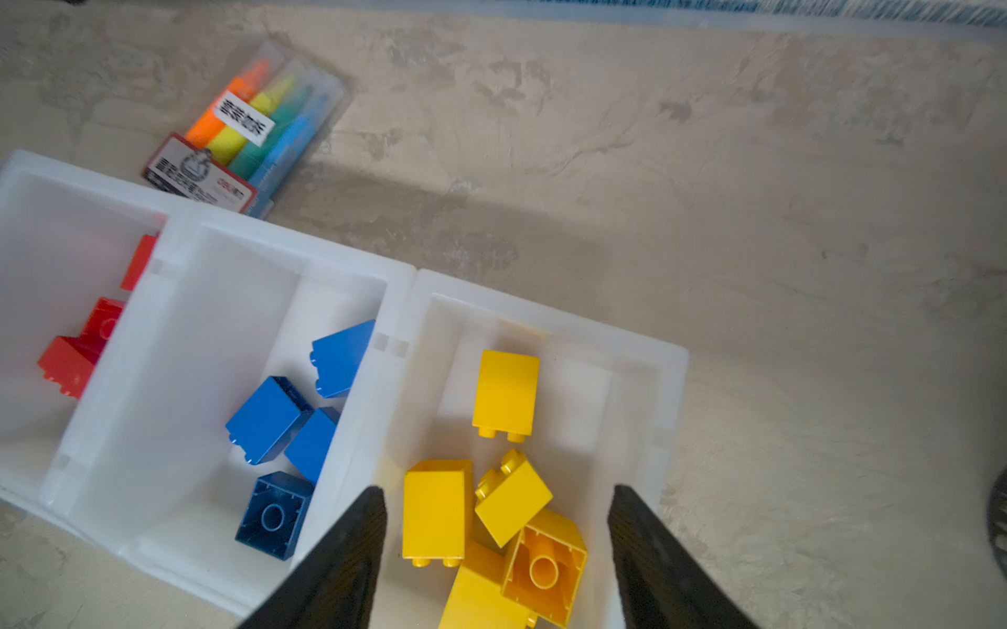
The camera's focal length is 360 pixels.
Question: If I put my fingers on the left side of the yellow brick near column 509, row 372, from the camera's view, are they between the yellow brick near column 509, row 372 and the blue lego near column 281, row 494? Return JSON.
Answer: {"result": "yes"}

Question: After a quarter turn to the right, which edge would the blue lego near column 281, row 494 be closer to, the bottom or top? Return JSON.
Answer: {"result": "top"}

Question: To push the blue brick near column 337, row 352 toward the yellow brick near column 509, row 372, which side of the blue brick near column 337, row 352 does my hand go on, left or right, from the camera's view? Return JSON.
Answer: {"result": "left"}

Question: If y increases upward from the bottom of the image, is the y of the blue lego near column 281, row 494 minus the y of the blue brick near column 337, row 352 negative or positive? Return JSON.
Answer: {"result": "negative"}

Question: To move the blue brick near column 337, row 352 to the centre of the picture, should it be slid right or left? Return JSON.
Answer: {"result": "right"}

